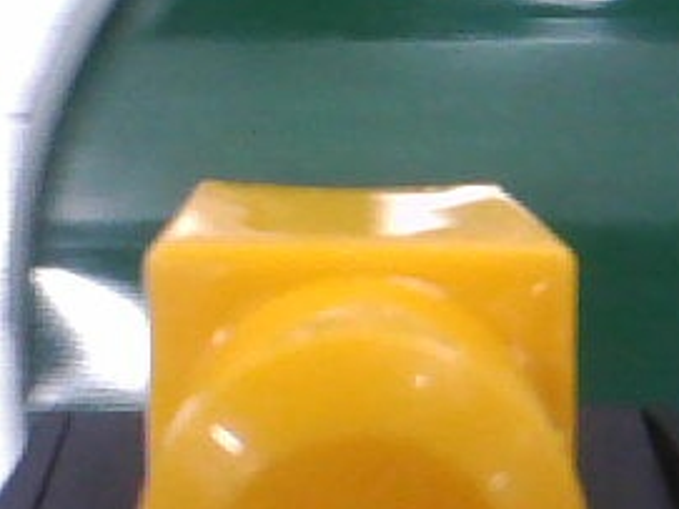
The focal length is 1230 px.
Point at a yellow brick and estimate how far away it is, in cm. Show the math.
Pixel: (362, 475)
Opposite edges: (141, 496), (585, 496)
Apparent size = 585 - 141 = 444 px
True size ≈ 3.0 cm
Depth = focal length × true size / apparent size = 1230 × 3.0 / 444 = 8.3 cm
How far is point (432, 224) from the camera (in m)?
0.102
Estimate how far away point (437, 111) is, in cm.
66.8
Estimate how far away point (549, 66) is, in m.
0.705
